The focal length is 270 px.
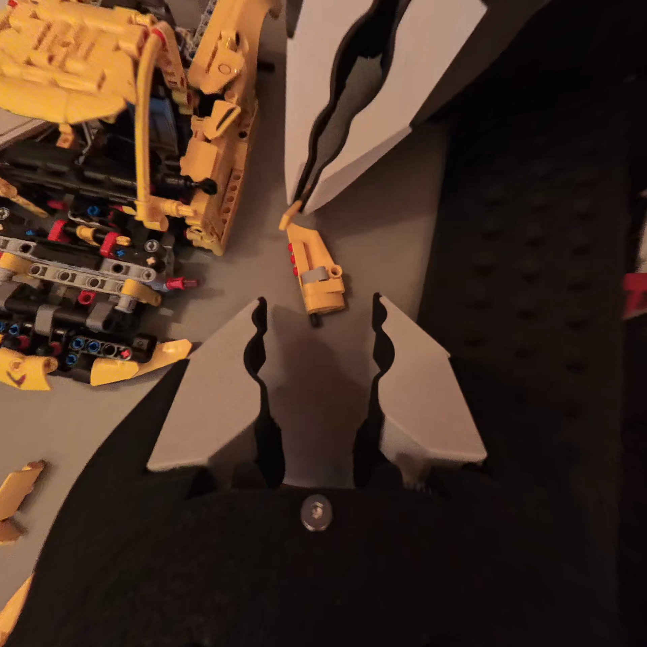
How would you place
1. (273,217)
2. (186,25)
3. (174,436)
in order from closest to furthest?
(174,436) → (273,217) → (186,25)

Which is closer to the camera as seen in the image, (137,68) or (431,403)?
(431,403)

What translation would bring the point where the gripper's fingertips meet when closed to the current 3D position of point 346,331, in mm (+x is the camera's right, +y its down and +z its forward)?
(14, 19, 9)

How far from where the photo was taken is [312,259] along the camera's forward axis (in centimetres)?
16.4

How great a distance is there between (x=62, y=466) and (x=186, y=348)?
0.087 meters

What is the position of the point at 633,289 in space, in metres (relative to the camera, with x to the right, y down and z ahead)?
(0.228, -0.025, 0.200)

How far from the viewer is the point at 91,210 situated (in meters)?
0.134

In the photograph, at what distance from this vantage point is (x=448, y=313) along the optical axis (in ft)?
0.485

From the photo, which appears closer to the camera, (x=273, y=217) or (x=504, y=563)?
(x=504, y=563)

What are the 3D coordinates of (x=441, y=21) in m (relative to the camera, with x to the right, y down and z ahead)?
(0.043, -0.111, 0.100)

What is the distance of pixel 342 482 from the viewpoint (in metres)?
0.144

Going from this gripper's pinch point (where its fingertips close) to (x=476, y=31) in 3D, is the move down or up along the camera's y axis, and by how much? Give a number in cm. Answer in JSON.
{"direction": "up", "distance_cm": 9.3}

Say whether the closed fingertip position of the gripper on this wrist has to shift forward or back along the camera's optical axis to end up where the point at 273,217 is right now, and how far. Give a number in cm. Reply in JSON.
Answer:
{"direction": "forward", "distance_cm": 2.3}

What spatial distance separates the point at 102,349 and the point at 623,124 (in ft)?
1.051

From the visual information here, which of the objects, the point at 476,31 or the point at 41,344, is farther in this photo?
the point at 41,344

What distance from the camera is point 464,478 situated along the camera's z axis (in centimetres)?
5.9

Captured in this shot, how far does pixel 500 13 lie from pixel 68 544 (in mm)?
191

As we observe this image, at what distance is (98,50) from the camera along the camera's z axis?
0.376ft

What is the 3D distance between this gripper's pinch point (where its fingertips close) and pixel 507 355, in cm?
10.0

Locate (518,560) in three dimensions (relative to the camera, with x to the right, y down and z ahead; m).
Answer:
(0.032, 0.039, 0.044)

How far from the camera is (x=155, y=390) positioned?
7.9 cm

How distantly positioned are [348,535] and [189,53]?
21.9 cm

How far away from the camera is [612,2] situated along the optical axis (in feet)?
0.490

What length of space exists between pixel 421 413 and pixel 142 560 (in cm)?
6.4

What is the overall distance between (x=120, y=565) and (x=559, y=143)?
25.9cm

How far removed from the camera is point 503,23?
0.321 ft

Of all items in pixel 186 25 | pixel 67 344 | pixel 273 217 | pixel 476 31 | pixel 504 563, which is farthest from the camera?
pixel 186 25
